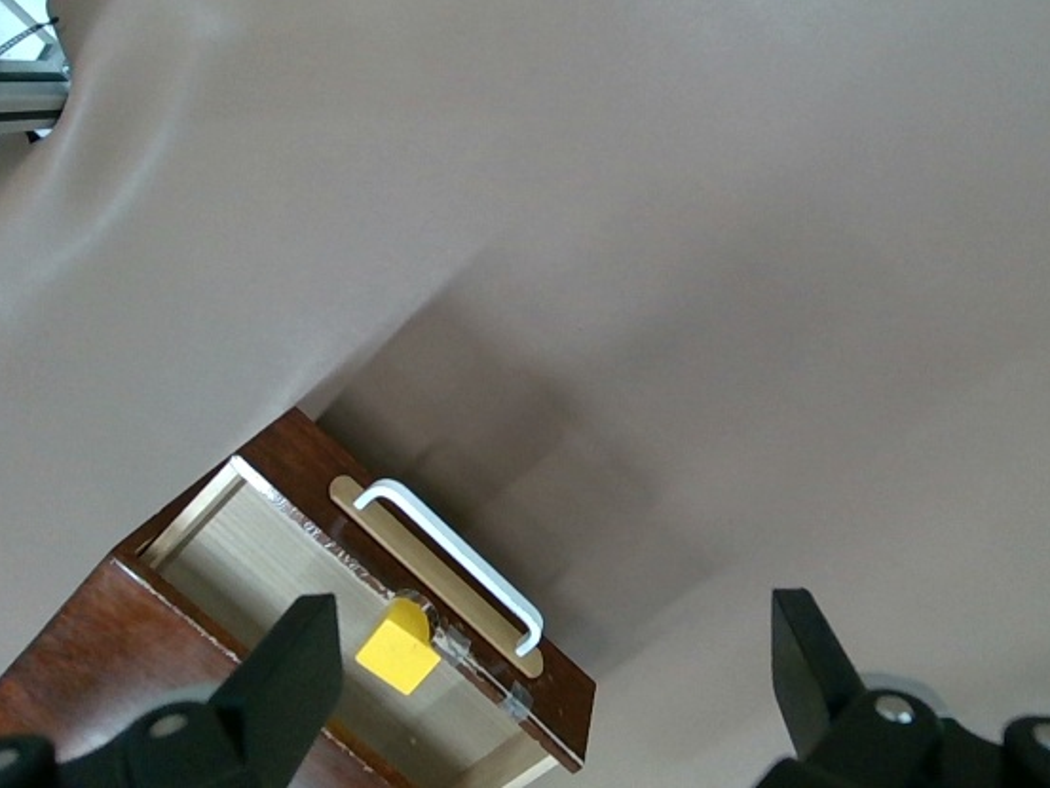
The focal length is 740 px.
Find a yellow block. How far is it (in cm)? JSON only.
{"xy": [399, 654], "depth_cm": 52.0}
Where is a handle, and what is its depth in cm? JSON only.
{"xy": [386, 488], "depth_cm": 50.2}
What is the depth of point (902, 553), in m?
0.627
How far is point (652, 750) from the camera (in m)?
0.744
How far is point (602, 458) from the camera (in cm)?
63.9
